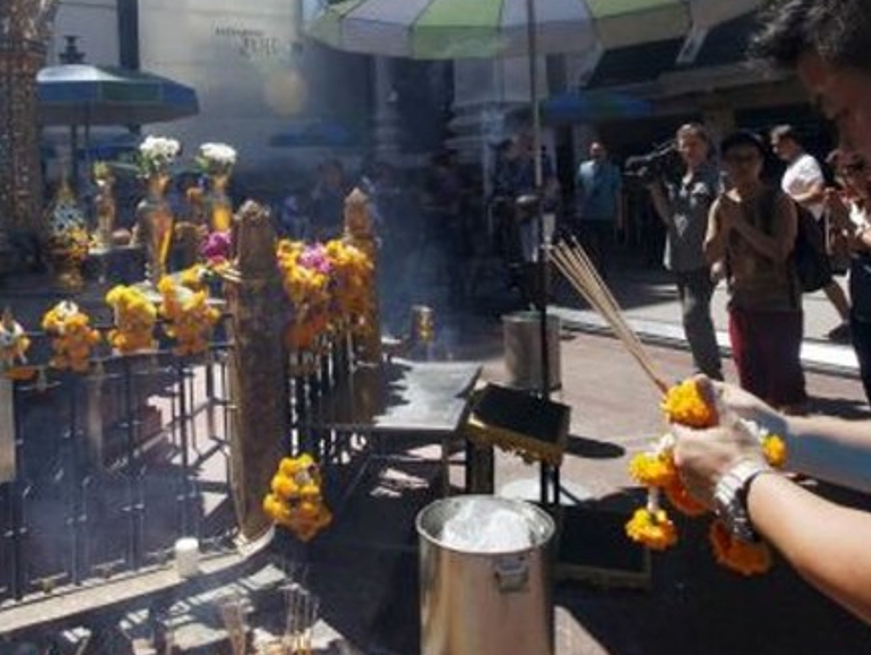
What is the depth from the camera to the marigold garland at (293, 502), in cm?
359.8
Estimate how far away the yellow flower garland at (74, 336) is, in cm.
387.3
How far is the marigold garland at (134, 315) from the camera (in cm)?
399.8
